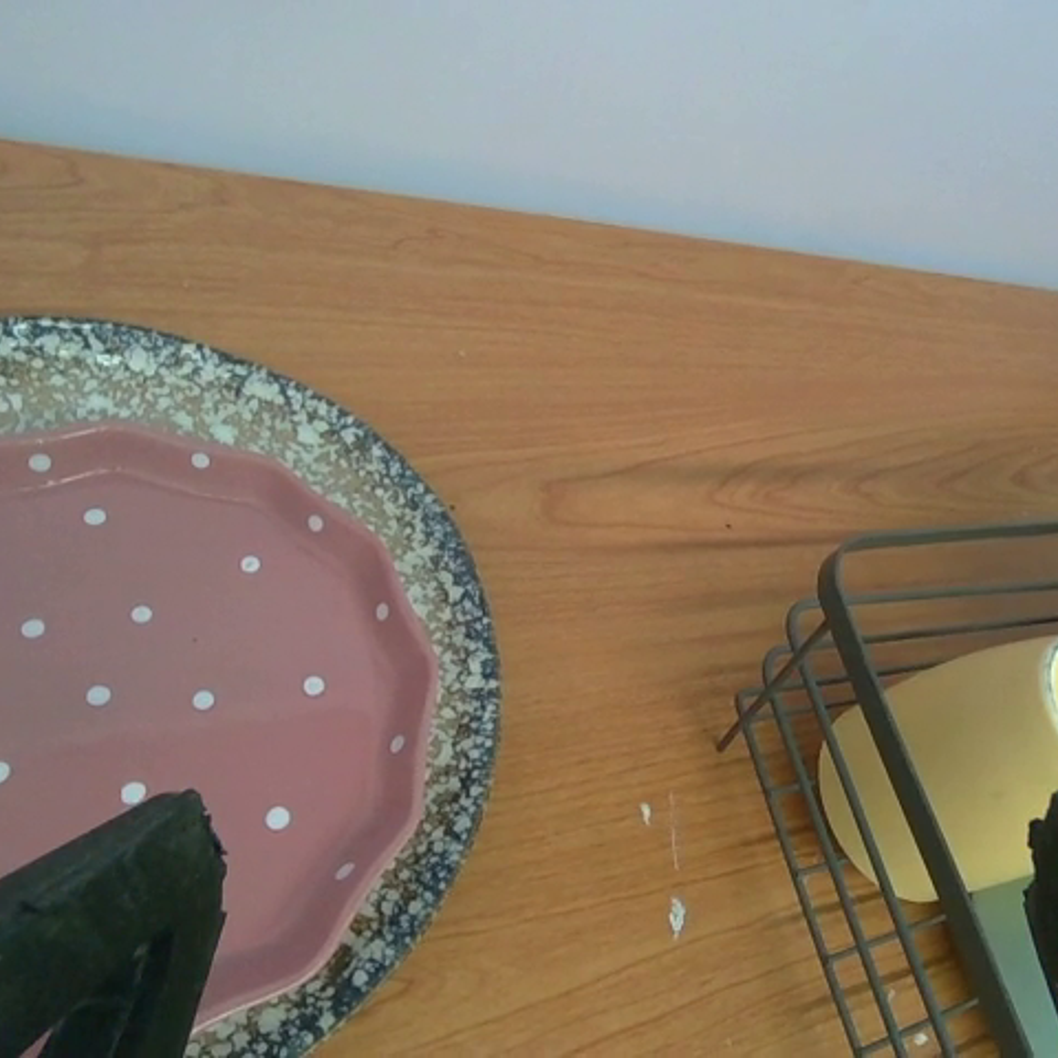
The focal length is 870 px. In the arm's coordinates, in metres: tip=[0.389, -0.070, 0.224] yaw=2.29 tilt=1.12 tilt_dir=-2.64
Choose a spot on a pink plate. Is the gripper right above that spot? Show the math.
Pink plate: at (146, 616)
Where the gripper would land: (342, 1034)
Error right in the image ≈ -0.083 m
Error up in the image ≈ 0.114 m
Image right, in the arm's axes = (cos(yaw), sin(yaw)) = (cos(2.29), sin(2.29)) = (-0.659, 0.752)
Image up, in the arm's axes = (-sin(yaw), cos(yaw)) = (-0.752, -0.659)
Move = error right · image right + error up · image up = -0.083 · (-0.659, 0.752) + 0.114 · (-0.752, -0.659) = (-0.031, -0.138) m
New position = tip + move = (0.389, -0.070) + (-0.031, -0.138) = (0.358, -0.208) m
Distance to move = √((-0.031)² + (-0.138)²) = 0.141 m
Lined up (within 0.02 m)? 0.141 ≥ 0.02, so no
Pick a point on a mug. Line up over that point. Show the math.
Mug: at (1008, 726)
Where the gripper would land: (342, 1034)
Error right in the image ≈ 0.177 m
Error up in the image ≈ 0.083 m
Image right, in the arm's axes = (cos(yaw), sin(yaw)) = (cos(2.29), sin(2.29)) = (-0.659, 0.752)
Image up, in the arm's axes = (-sin(yaw), cos(yaw)) = (-0.752, -0.659)
Move = error right · image right + error up · image up = 0.177 · (-0.659, 0.752) + 0.083 · (-0.752, -0.659) = (-0.179, 0.078) m
New position = tip + move = (0.389, -0.070) + (-0.179, 0.078) = (0.210, 0.008) m
Distance to move = √((-0.179)² + 0.078²) = 0.195 m
Lined up before moving (within 0.02 m)? 0.195 ≥ 0.02, so no
